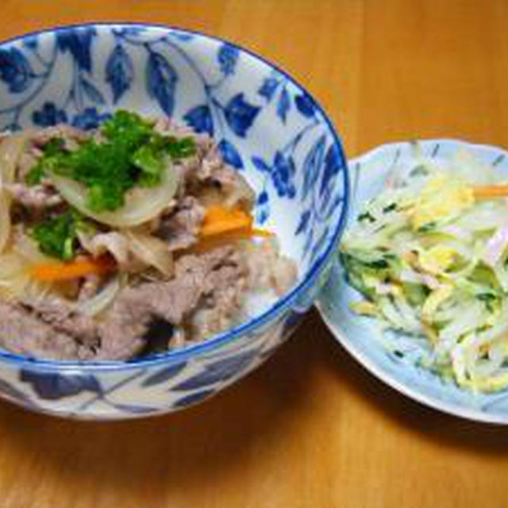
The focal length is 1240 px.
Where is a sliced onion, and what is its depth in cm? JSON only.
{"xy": [132, 205], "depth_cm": 43.2}
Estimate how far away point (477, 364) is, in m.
0.458
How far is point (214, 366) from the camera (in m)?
0.381
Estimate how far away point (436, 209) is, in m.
0.496
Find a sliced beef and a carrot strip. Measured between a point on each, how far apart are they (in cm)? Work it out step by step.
Sliced beef: at (167, 299), depth: about 41.9 cm
Carrot strip: at (71, 269), depth: about 43.2 cm
Offset across the image: about 3.6 cm
Depth offset = 43.2 - 41.9 = 1.3 cm
Straight-line distance = sqrt(offset across the image^2 + depth offset^2) = sqrt(3.6^2 + 1.3^2) = 3.8 cm
